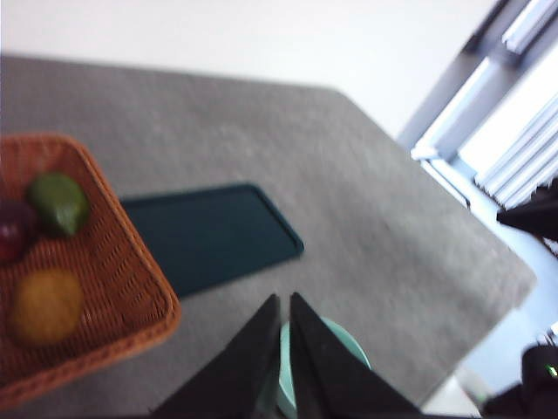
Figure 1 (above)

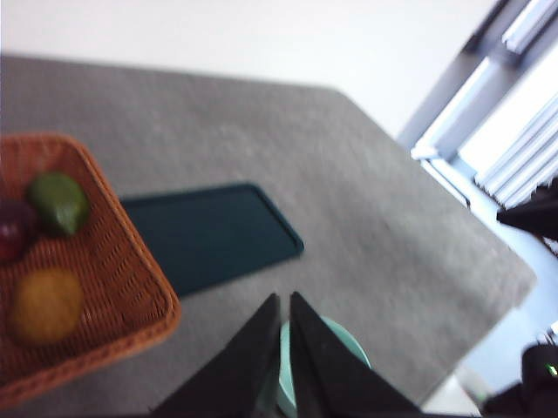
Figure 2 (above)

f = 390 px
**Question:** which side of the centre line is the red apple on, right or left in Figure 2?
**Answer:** left

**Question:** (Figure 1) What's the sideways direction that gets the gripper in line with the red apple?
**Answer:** left

